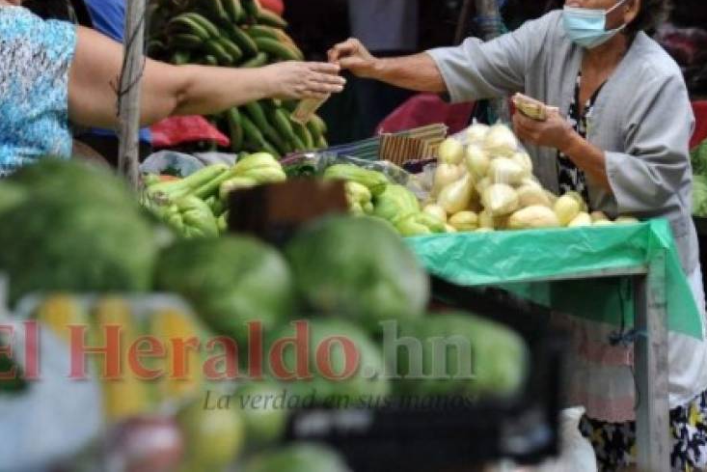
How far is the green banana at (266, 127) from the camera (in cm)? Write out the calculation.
Edges: (254, 102), (280, 154)
Actual span ~ 21.0 cm
Apparent span = sqrt((280 - 254)**2 + (154 - 102)**2) = 58 px
Focal length ~ 3000 px
Depth = focal length * actual span / apparent span = 3000 * 21.0 / 58 = 1086.2 cm
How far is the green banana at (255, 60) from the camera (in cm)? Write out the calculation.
Edges: (241, 65), (268, 59)
Actual span ~ 10.3 cm
Apparent span = sqrt((268 - 241)**2 + (65 - 59)**2) = 28 px
Depth = focal length * actual span / apparent span = 3000 * 10.3 / 28 = 1103.6 cm
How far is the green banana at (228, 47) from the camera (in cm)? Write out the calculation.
Edges: (217, 40), (239, 62)
Actual span ~ 11.6 cm
Apparent span = sqrt((239 - 217)**2 + (62 - 40)**2) = 31 px
Depth = focal length * actual span / apparent span = 3000 * 11.6 / 31 = 1122.6 cm
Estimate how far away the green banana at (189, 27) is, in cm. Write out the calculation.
Edges: (170, 20), (210, 29)
Actual span ~ 15.3 cm
Apparent span = sqrt((210 - 170)**2 + (29 - 20)**2) = 41 px
Depth = focal length * actual span / apparent span = 3000 * 15.3 / 41 = 1119.5 cm
